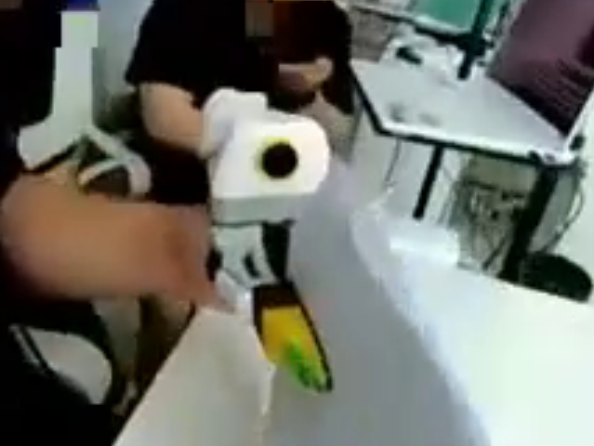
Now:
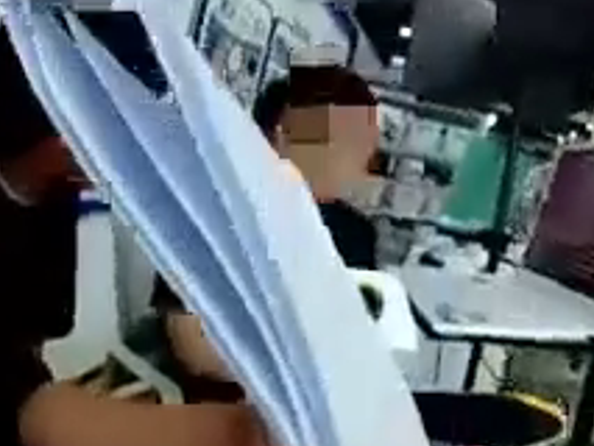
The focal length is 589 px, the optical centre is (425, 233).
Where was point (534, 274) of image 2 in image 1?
[496, 85]
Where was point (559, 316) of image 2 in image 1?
[509, 129]
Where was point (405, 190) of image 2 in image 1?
out of view
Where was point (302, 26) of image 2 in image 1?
out of view
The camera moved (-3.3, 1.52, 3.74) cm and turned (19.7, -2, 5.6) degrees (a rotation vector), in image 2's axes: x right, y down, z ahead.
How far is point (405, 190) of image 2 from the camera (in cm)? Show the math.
Same point in image 1: out of view, so can't triangulate
Depth: about 538.9 cm
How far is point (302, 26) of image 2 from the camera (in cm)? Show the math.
Same point in image 1: out of view, so can't triangulate
Depth: about 396.1 cm
